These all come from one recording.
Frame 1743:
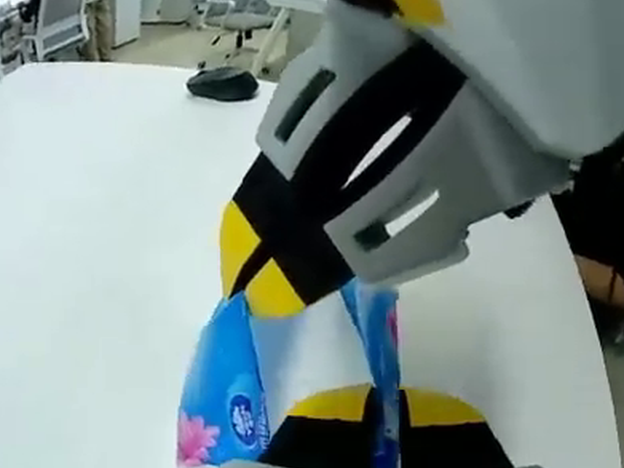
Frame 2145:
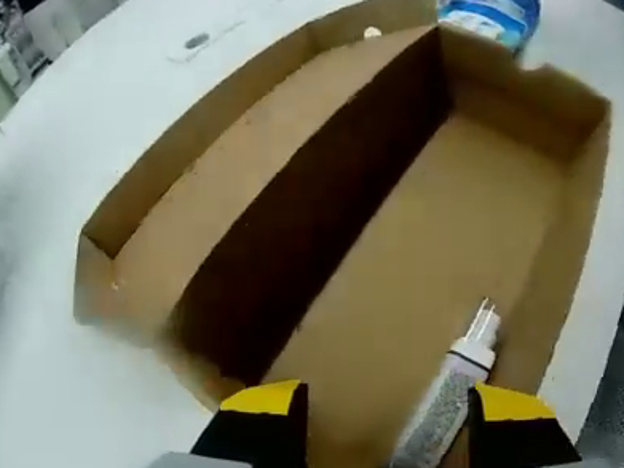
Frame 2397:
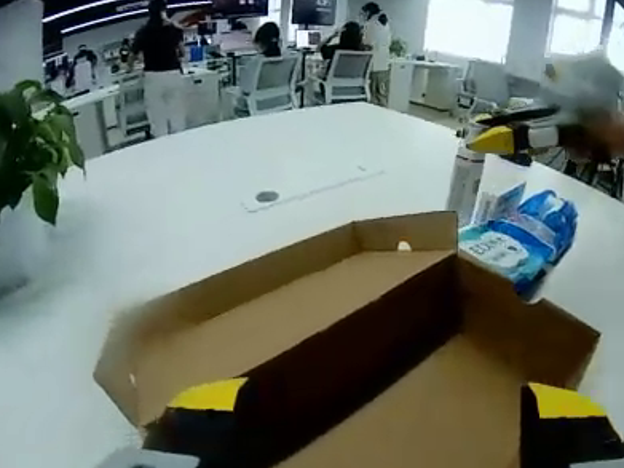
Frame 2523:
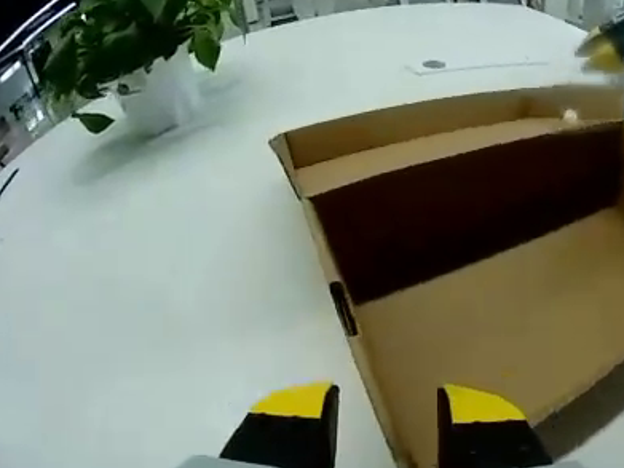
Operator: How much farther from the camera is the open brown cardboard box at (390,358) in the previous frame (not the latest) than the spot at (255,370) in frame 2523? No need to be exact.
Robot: 50 mm.
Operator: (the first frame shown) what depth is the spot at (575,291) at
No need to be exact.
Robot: 246 mm.
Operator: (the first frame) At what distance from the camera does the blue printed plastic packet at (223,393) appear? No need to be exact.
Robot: 122 mm.
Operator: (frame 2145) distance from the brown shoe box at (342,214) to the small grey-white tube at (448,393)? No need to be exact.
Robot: 134 mm.
